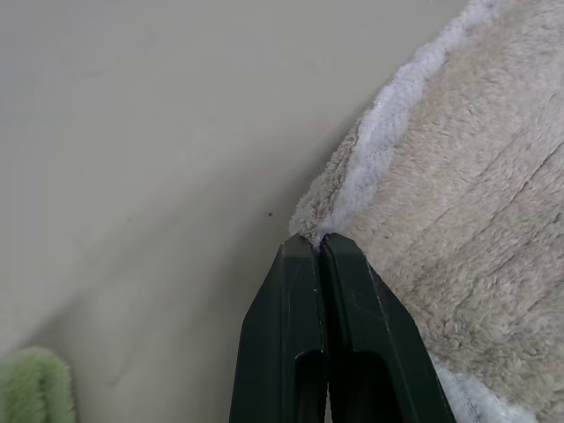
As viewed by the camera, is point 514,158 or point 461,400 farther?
point 514,158

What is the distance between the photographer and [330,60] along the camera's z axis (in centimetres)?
17.1

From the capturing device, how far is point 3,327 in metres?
0.12

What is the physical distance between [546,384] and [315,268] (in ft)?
0.19

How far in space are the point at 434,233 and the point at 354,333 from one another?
4.8cm

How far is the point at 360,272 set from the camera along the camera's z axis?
72 millimetres

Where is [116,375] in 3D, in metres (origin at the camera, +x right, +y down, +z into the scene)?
(-0.061, 0.060, 0.127)

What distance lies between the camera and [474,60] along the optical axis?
114mm

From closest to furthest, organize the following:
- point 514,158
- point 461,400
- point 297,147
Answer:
point 461,400 → point 514,158 → point 297,147

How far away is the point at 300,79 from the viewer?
0.17 meters

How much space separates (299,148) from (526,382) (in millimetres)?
107

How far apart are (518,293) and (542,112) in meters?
0.06

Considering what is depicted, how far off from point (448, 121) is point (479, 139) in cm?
1.0

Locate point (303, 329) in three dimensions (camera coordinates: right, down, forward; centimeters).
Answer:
(0.4, 2.0, 6.1)

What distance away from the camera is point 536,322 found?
8.1 centimetres

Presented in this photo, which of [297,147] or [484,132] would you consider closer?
[484,132]

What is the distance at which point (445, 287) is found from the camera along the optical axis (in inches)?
3.47

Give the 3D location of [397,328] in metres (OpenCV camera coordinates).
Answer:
(0.021, 0.021, 0.062)

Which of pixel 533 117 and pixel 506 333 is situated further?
pixel 533 117

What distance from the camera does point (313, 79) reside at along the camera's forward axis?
169 mm

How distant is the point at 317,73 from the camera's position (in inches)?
6.70

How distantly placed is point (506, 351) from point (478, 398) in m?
0.01

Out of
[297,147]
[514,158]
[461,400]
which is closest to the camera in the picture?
[461,400]
